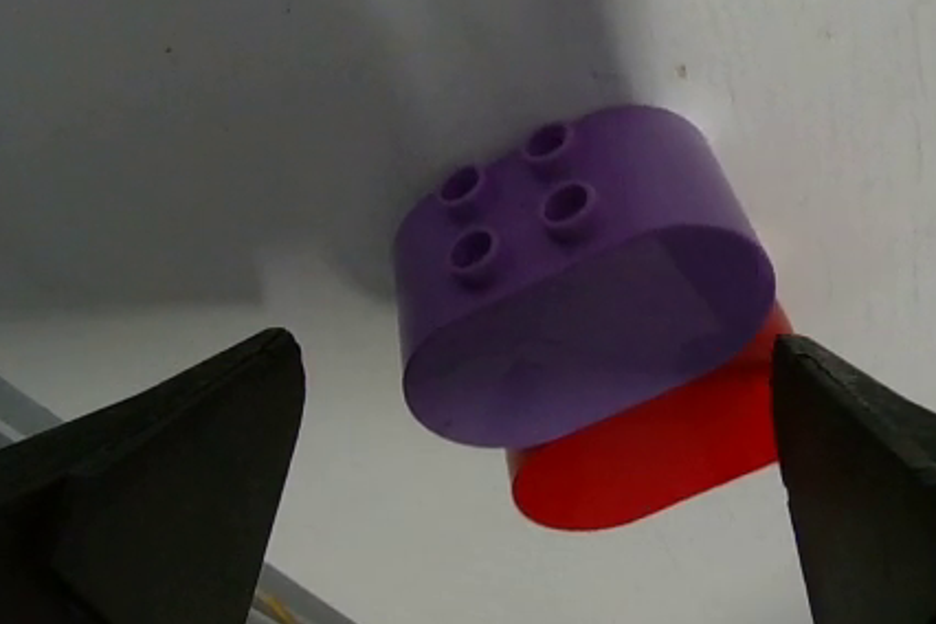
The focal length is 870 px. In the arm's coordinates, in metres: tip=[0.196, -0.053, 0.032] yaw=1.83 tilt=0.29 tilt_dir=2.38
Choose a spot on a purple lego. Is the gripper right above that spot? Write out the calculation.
Purple lego: at (583, 273)
Where the gripper would land: (532, 351)
Offset right in the image ≈ 0.006 m
Offset up in the image ≈ 0.026 m
Image right, in the arm's axes = (cos(yaw), sin(yaw)) = (cos(1.83), sin(1.83)) = (-0.256, 0.967)
Image up, in the arm's axes = (-sin(yaw), cos(yaw)) = (-0.967, -0.256)
Move = offset right × image right + offset up × image up = 0.006 × (-0.256, 0.967) + 0.026 × (-0.967, -0.256) = (-0.027, -0.001) m
Goal = tip + move = (0.196, -0.053) + (-0.027, -0.001) = (0.169, -0.054) m
Distance to move = √((-0.027)² + (-0.001)²) = 0.027 m
Lined up (within 0.02 m)? 0.027 ≥ 0.02, so no
